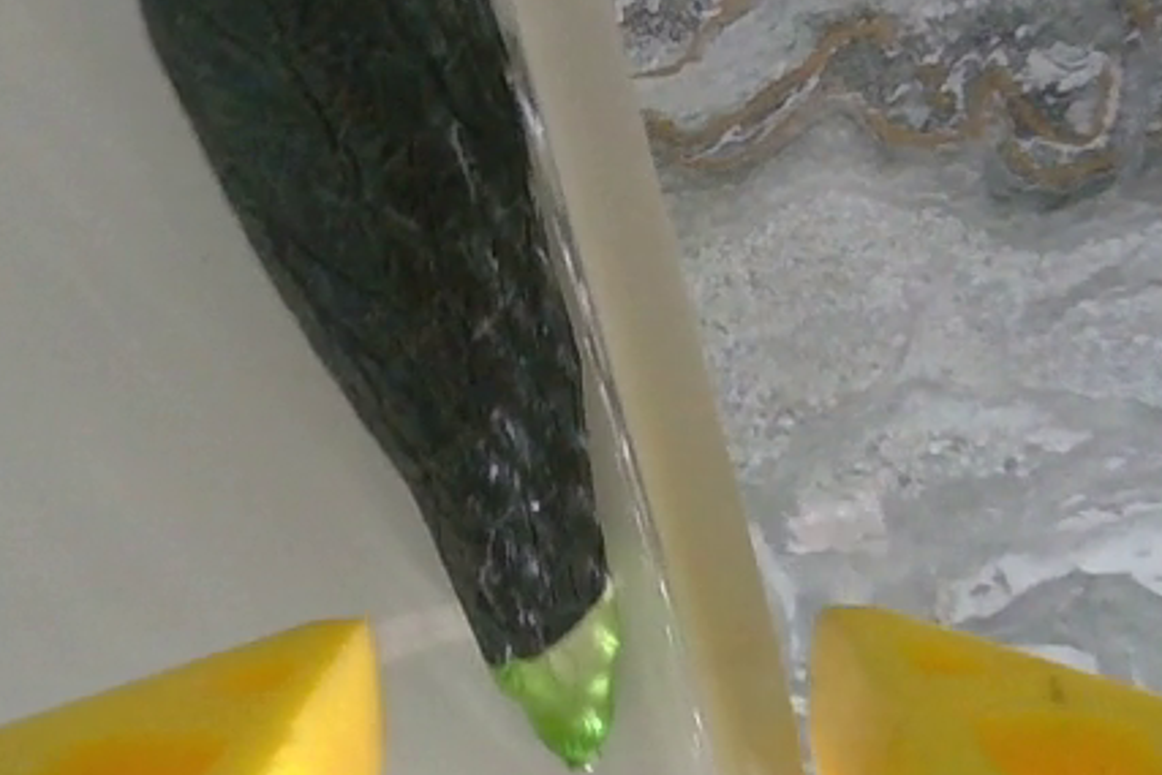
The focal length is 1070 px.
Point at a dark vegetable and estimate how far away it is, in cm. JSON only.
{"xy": [325, 31], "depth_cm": 11.7}
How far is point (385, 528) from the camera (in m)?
0.165
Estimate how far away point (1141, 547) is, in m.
0.175
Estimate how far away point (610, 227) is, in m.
0.157
